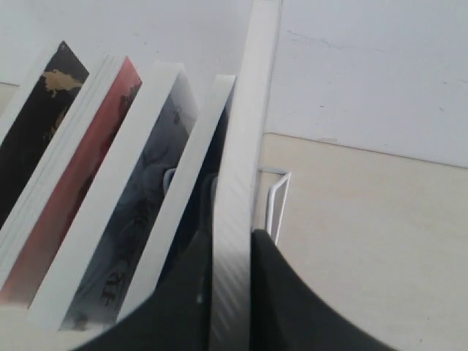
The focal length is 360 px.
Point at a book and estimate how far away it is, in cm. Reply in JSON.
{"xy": [91, 270], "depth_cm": 15.9}
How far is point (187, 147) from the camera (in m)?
0.183
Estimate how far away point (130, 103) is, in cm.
22.6
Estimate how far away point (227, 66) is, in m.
0.337
